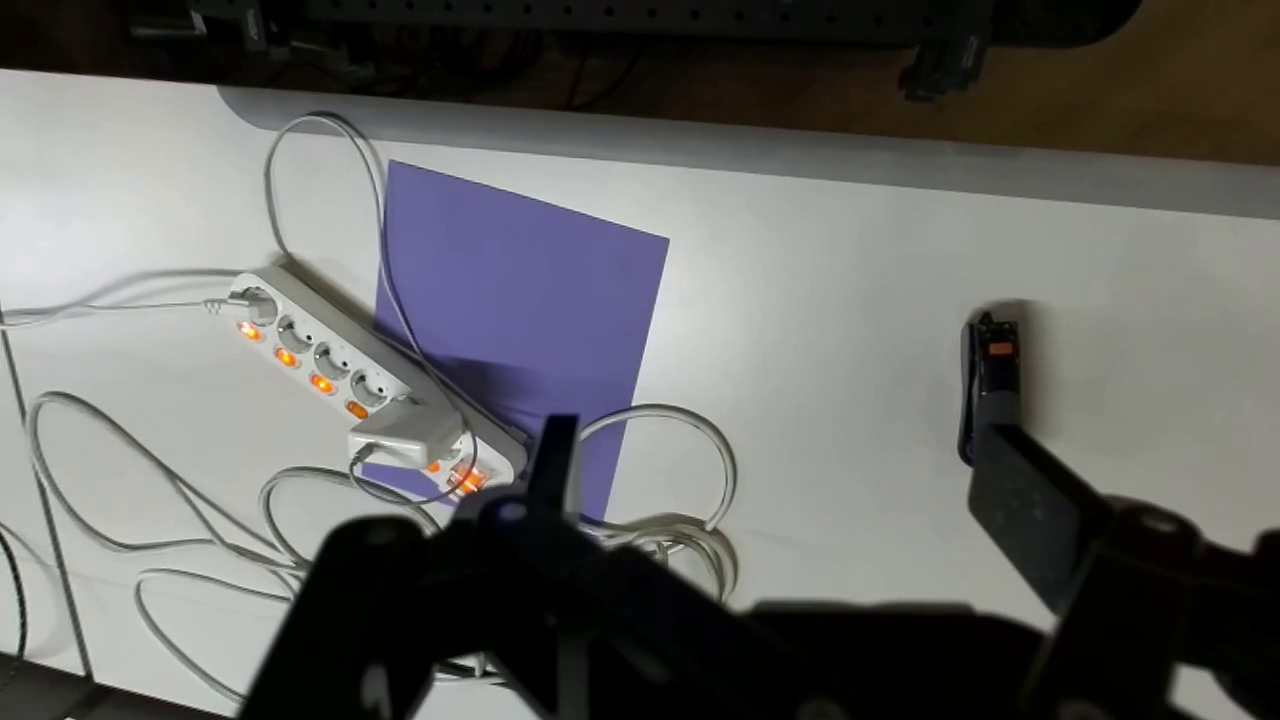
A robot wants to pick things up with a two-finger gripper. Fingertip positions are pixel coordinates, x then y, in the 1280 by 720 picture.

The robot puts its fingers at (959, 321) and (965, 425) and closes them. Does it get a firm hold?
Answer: No

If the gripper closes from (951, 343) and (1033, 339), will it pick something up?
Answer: Yes

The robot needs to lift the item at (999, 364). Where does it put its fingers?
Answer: [[955, 367], [1027, 367]]

